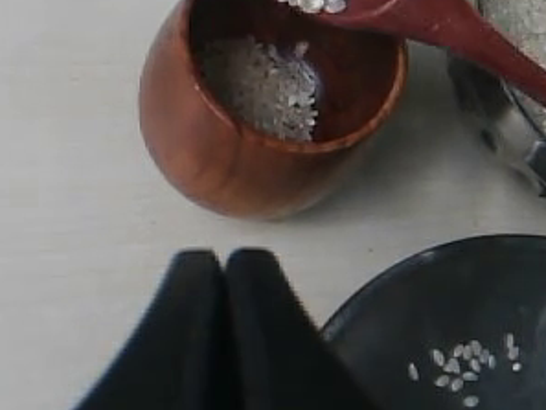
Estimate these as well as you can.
**what is distance of the brown wooden cup seen at (263,94) to the camera
(in m)**
0.300m

**Can you measure point (513,30) to point (125,102)? (in m)**
0.132m

**Distance of point (125,102) from camera < 0.24m? (Y/N)**
N

**Tell me if point (287,102) is beyond 0.1m from the camera. (Y/N)**
Y

**What's the z-distance of point (11,15) from the camera? (in m)**
0.308m

**What's the z-distance of point (456,265) from the camera? (in m)**
0.314m

